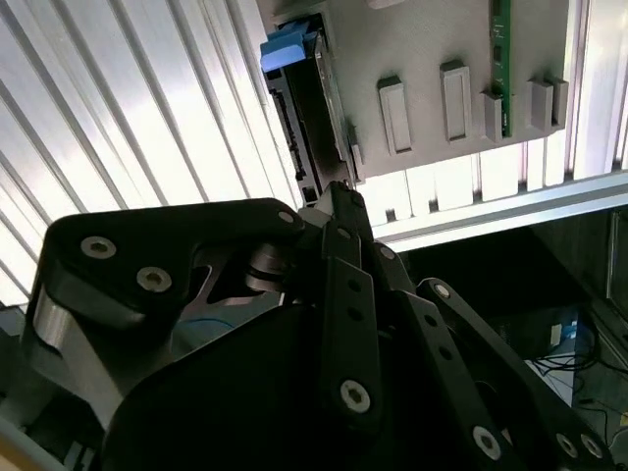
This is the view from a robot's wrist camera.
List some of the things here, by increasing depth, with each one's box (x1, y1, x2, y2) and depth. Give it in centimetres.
green circuit board: [490, 0, 511, 137]; 25.7 cm
gray fixture plate: [258, 0, 568, 177]; 27.5 cm

